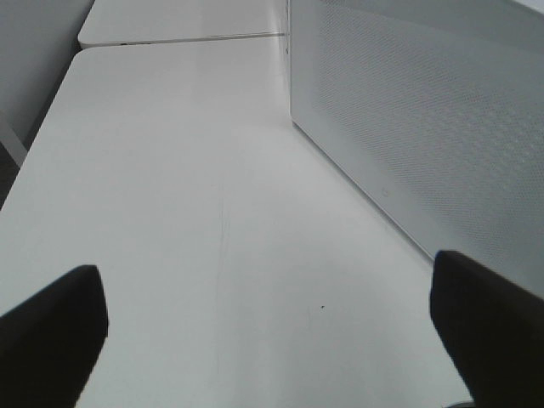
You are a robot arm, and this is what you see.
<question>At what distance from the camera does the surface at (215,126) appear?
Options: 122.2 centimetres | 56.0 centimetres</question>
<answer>56.0 centimetres</answer>
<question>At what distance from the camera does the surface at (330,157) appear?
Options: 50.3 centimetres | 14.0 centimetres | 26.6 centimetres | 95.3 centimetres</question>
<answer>50.3 centimetres</answer>
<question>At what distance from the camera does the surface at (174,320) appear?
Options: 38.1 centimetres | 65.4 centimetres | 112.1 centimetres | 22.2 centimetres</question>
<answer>38.1 centimetres</answer>
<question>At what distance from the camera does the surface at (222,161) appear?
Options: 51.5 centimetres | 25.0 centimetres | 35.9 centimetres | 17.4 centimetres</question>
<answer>51.5 centimetres</answer>
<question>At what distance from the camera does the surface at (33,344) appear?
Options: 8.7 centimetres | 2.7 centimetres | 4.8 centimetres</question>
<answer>8.7 centimetres</answer>
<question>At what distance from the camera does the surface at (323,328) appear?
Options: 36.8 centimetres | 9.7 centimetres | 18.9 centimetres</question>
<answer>36.8 centimetres</answer>
